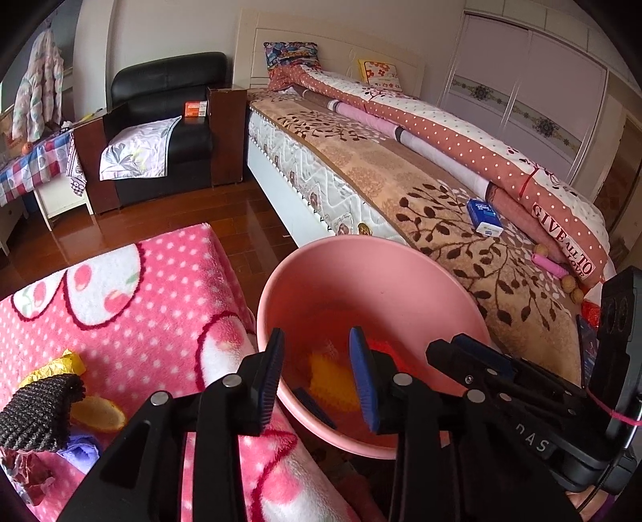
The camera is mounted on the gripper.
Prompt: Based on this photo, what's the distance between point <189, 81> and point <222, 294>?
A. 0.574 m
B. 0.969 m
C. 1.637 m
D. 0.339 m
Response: C.

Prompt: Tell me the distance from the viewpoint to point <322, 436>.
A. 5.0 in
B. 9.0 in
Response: A.

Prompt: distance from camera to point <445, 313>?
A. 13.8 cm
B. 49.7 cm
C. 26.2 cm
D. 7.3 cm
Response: C.

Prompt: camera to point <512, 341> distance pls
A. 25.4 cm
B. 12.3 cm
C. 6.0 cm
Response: A.

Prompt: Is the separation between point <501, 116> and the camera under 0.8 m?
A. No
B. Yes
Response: A.

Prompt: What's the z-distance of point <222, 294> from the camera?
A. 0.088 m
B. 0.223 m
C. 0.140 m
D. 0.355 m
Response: B.

